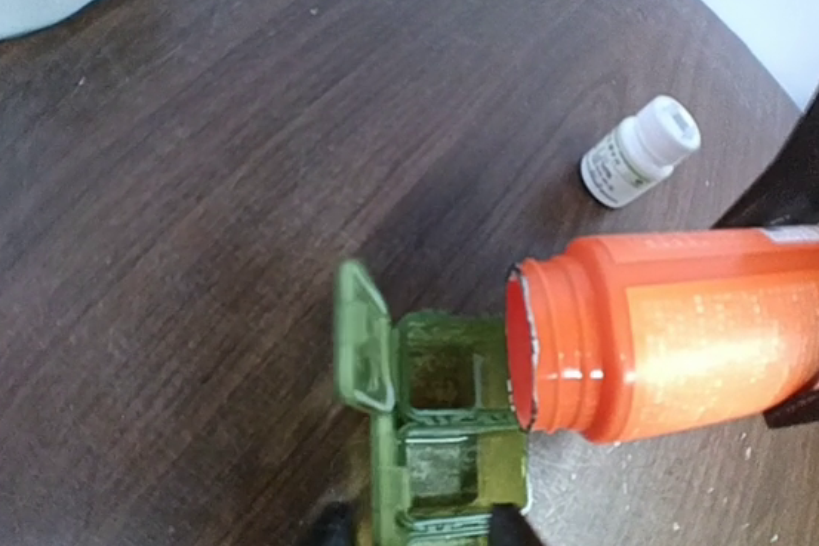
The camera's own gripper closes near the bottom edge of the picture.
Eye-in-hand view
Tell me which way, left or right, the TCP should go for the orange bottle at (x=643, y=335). Right, judging by the image.
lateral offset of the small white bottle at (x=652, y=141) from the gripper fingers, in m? Roughly 0.089 meters to the right for the small white bottle at (x=652, y=141).
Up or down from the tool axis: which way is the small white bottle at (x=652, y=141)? In the end effector's frame, the vertical direction toward the small white bottle at (x=652, y=141) is up.
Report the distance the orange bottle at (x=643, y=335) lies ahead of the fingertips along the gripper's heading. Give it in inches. 0.8 inches forward.
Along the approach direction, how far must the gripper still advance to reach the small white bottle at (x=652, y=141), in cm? 11.7 centimeters or so.
